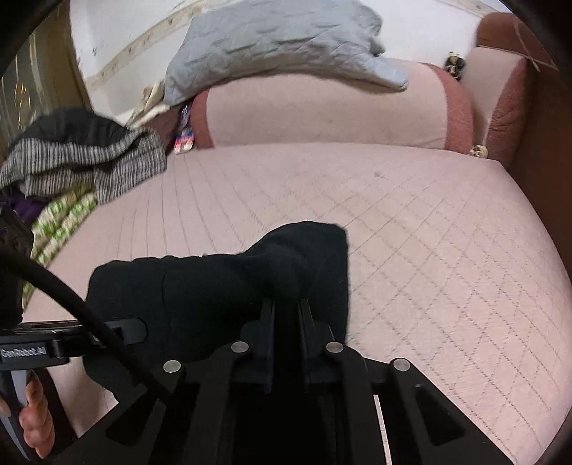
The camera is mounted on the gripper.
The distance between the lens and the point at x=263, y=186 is 0.354 m.
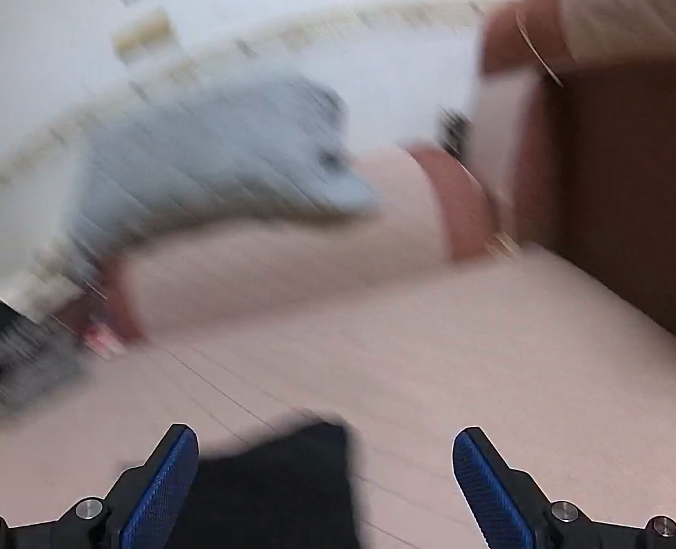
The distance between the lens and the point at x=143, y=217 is 0.702 m.
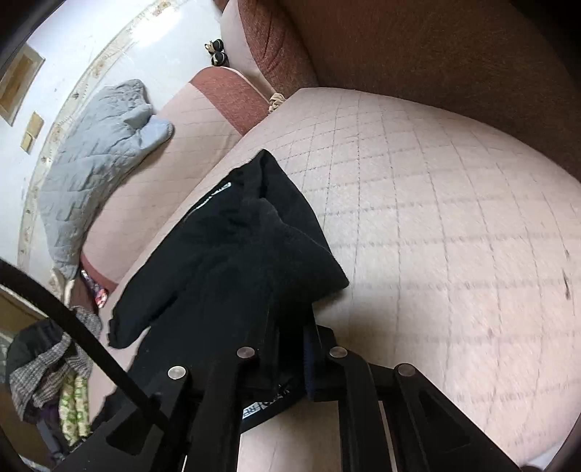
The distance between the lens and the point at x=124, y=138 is 0.366 m.
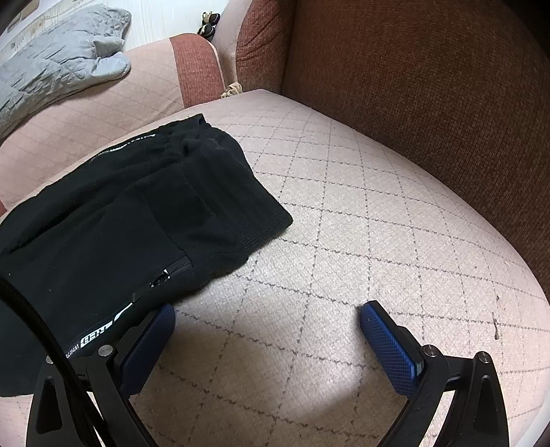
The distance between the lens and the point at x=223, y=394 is 0.073 m.
